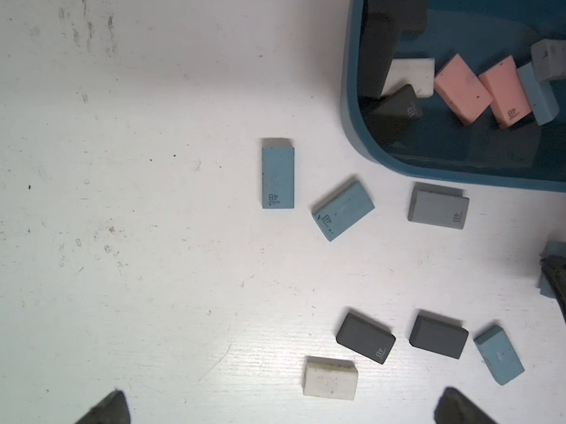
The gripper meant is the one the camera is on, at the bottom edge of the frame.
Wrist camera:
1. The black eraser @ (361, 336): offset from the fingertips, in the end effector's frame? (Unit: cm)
In the tool frame, the offset from the fingertips to the black eraser @ (361, 336) is 6.4 centimeters to the right, 10.3 centimeters down and 13.2 centimeters forward.
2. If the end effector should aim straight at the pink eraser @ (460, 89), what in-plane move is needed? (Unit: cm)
13.4 centimeters to the right and 7.1 centimeters up to line up with the pink eraser @ (460, 89).
